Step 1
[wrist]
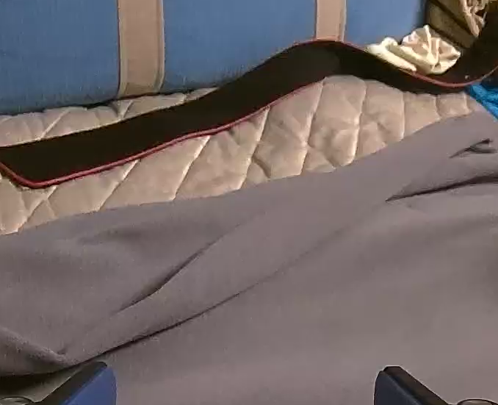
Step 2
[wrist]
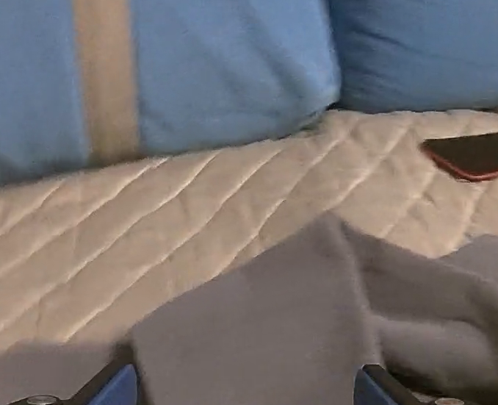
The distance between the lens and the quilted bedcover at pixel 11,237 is 15.4 inches.
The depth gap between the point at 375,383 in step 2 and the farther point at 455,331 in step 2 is 4.8 inches.
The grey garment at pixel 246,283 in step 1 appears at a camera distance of 12.2 inches.
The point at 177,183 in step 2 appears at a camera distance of 17.1 inches.
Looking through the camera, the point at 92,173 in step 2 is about 17.7 inches away.
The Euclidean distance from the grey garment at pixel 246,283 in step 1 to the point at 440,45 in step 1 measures 19.2 inches.
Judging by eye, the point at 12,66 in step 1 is 17.1 inches from the camera.
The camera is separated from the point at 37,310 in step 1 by 10.5 inches.
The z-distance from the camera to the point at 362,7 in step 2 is 17.8 inches.
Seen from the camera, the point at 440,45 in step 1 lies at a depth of 25.6 inches.
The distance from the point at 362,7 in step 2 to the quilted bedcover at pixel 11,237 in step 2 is 13.8 inches.
